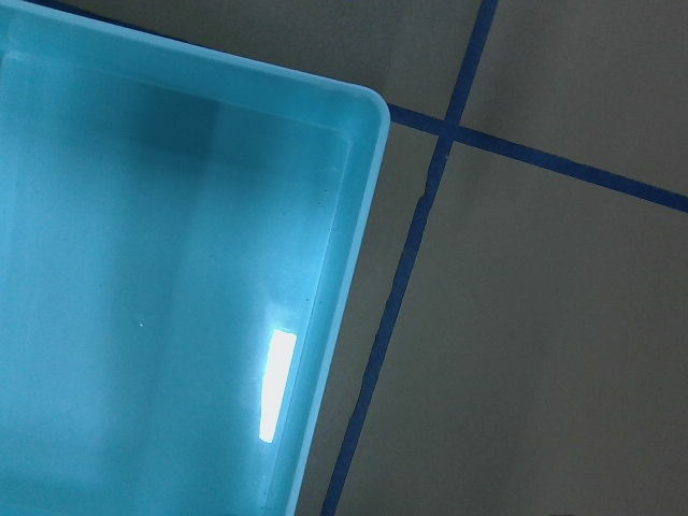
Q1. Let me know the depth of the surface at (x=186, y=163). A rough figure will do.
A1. 32 cm

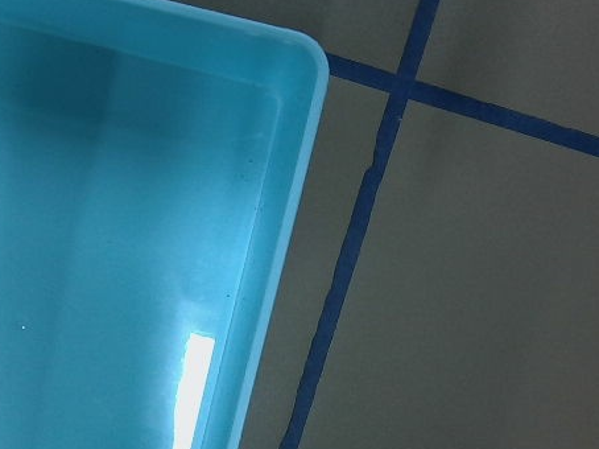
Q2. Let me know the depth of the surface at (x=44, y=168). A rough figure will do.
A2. 32 cm

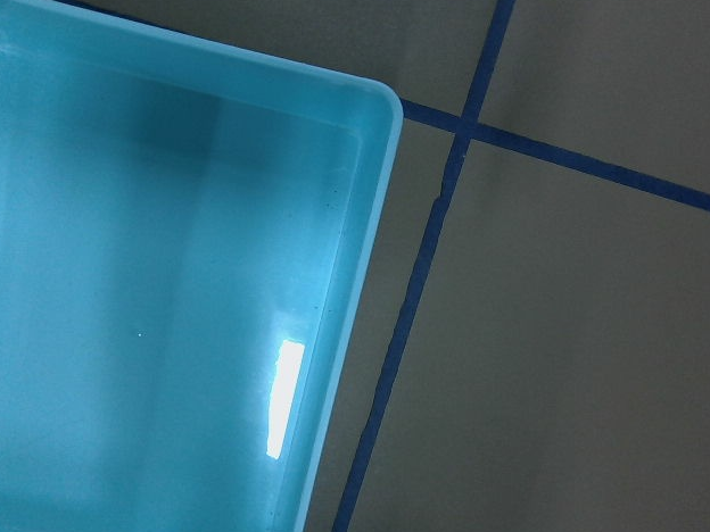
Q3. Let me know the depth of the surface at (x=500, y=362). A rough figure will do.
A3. 35 cm

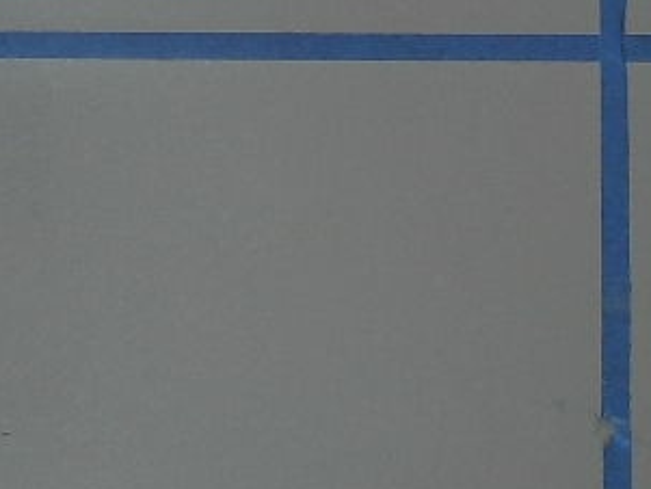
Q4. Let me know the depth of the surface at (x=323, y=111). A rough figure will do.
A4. 36 cm

